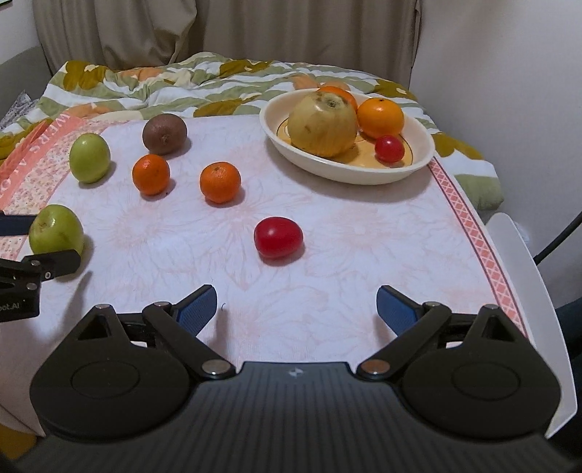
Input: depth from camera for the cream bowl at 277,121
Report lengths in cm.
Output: Around 31.0 cm
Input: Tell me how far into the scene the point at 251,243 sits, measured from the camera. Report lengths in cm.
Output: Around 20.5 cm
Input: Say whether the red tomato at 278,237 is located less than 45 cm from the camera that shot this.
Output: Yes
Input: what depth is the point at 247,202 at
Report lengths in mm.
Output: Around 234 mm
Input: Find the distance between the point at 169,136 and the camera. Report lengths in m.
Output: Around 0.259 m
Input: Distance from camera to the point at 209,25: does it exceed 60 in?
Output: No
